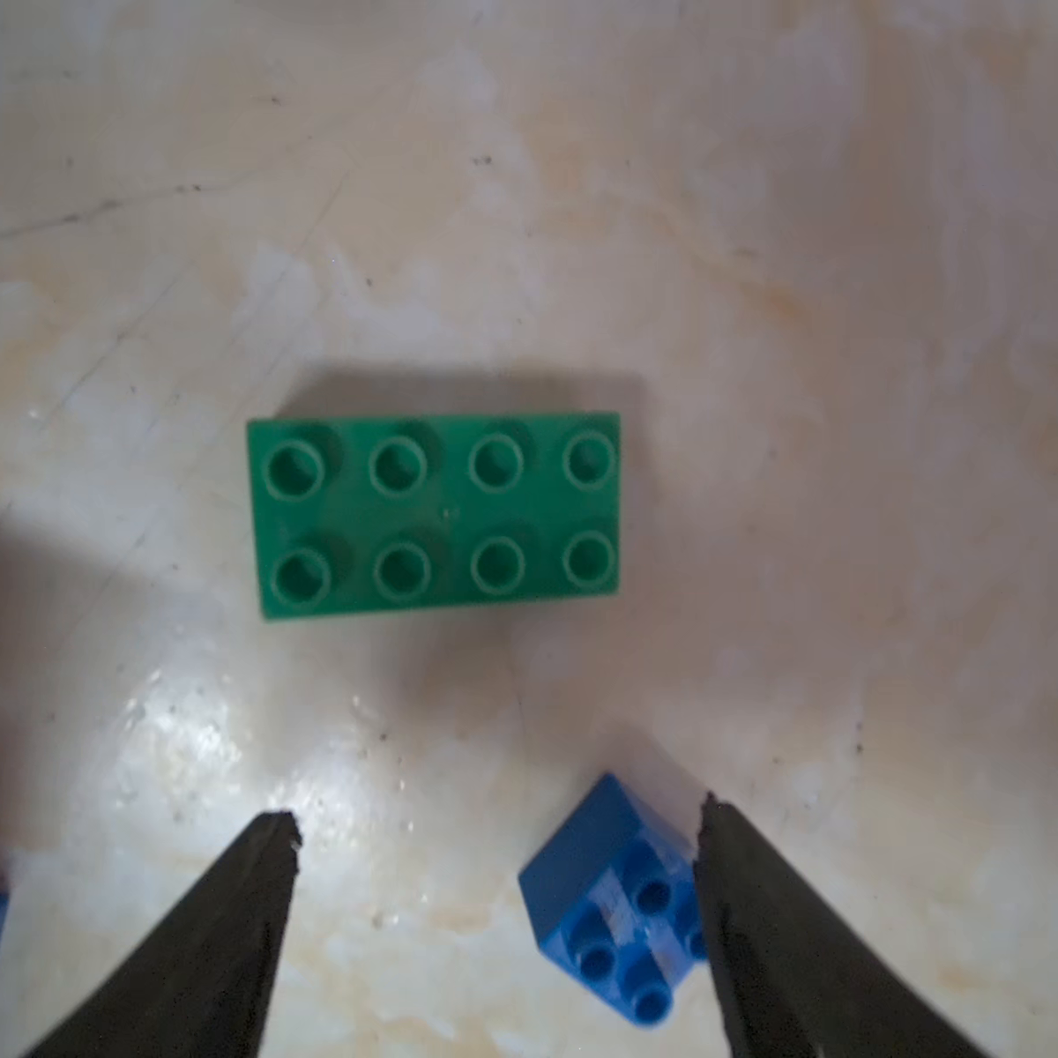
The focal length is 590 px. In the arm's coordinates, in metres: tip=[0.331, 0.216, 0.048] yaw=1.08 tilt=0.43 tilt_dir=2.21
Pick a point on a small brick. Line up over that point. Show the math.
Small brick: at (621, 904)
Spot straight below the gripper: (460, 757)
Offset right in the image ≈ 0.030 m
Offset up in the image ≈ -0.022 m
Image right, in the arm's axes = (cos(yaw), sin(yaw)) = (cos(1.08), sin(1.08)) = (0.471, 0.882)
Image up, in the arm's axes = (-sin(yaw), cos(yaw)) = (-0.882, 0.471)
Move = offset right * image right + offset up * image up = 0.030 * (0.471, 0.882) + (-0.022) * (-0.882, 0.471) = (0.034, 0.016) m
Target = tip + move = (0.331, 0.216) + (0.034, 0.016) = (0.365, 0.232) m
Length of the move = sqrt(0.034^2 + 0.016^2) = 0.038 m
Already lined up (within 0.02 m)? 0.038 >= 0.02, so no
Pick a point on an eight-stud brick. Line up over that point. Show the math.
Eight-stud brick: at (433, 515)
Spot straight below the gripper: (460, 757)
Offset right in the image ≈ -0.008 m
Offset up in the image ≈ 0.051 m
Image right, in the arm's axes = (cos(yaw), sin(yaw)) = (cos(1.08), sin(1.08)) = (0.471, 0.882)
Image up, in the arm's axes = (-sin(yaw), cos(yaw)) = (-0.882, 0.471)
Move = offset right * image right + offset up * image up = -0.008 * (0.471, 0.882) + 0.051 * (-0.882, 0.471) = (-0.049, 0.017) m
Target = tip + move = (0.331, 0.216) + (-0.049, 0.017) = (0.282, 0.233) m
Length of the move = sqrt((-0.049)^2 + 0.017^2) = 0.052 m
Already lined up (within 0.02 m)? 0.052 >= 0.02, so no
